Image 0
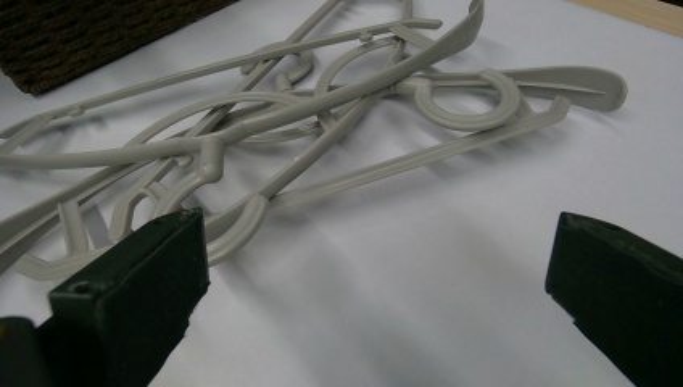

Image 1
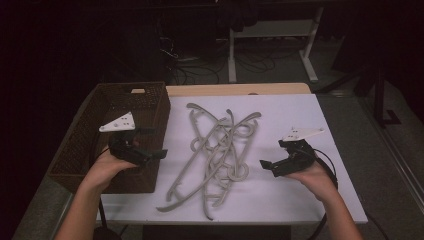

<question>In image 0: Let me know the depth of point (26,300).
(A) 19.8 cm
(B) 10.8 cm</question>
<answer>(A)</answer>
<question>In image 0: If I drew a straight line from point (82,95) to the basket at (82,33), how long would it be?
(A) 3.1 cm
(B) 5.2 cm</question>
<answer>(B)</answer>
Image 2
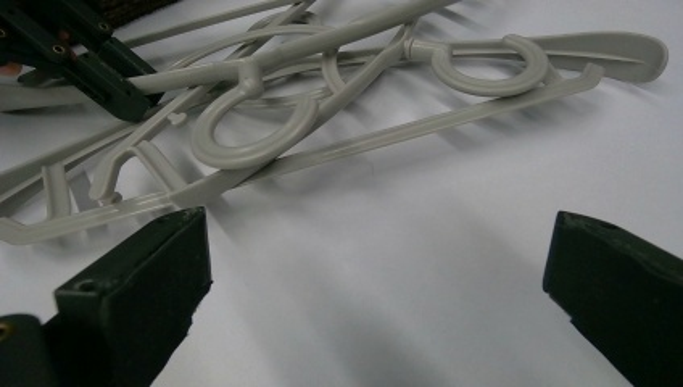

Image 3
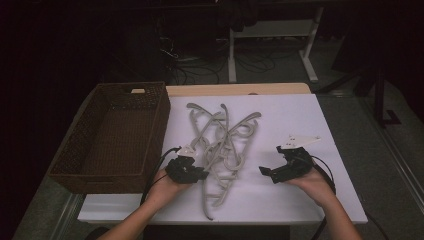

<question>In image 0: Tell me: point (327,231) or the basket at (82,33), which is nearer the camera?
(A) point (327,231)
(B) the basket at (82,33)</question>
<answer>(A)</answer>
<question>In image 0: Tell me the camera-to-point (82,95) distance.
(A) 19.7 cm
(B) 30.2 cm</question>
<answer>(B)</answer>
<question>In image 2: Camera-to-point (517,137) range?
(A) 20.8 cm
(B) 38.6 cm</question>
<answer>(A)</answer>
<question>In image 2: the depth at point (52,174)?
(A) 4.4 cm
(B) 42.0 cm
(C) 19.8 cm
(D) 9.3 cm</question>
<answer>(C)</answer>
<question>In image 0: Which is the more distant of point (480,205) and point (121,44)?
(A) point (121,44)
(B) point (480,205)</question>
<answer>(A)</answer>
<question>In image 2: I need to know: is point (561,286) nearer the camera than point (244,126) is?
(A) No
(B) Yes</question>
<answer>(B)</answer>
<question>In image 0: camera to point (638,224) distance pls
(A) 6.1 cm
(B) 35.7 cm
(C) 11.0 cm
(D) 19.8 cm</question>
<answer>(D)</answer>
